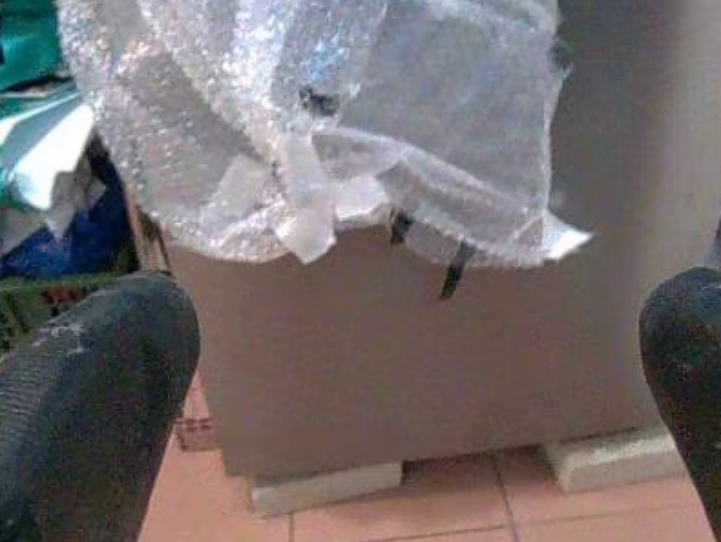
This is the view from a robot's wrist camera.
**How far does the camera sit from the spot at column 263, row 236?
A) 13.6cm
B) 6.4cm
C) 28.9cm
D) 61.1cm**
D) 61.1cm

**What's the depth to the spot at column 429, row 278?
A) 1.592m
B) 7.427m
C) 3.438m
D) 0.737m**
D) 0.737m

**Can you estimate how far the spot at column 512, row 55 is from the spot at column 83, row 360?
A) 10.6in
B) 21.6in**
B) 21.6in

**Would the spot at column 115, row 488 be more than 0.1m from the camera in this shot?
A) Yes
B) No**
B) No

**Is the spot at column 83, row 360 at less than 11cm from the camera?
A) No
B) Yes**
B) Yes

